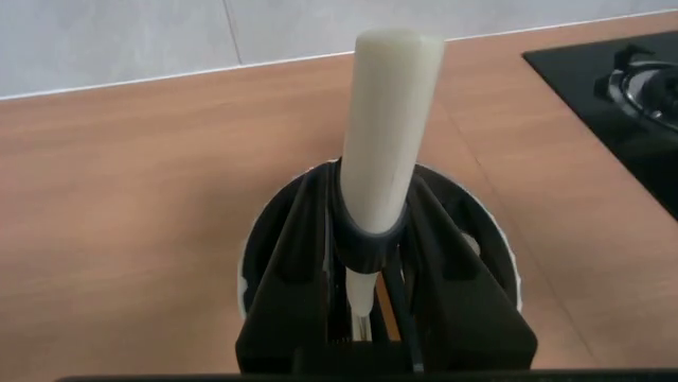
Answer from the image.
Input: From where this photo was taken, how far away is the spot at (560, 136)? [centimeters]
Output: about 51.4 cm
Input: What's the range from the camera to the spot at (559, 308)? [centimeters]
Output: about 36.7 cm
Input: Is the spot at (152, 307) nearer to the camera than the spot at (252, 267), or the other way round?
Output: the spot at (252, 267)
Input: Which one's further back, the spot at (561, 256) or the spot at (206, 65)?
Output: the spot at (206, 65)
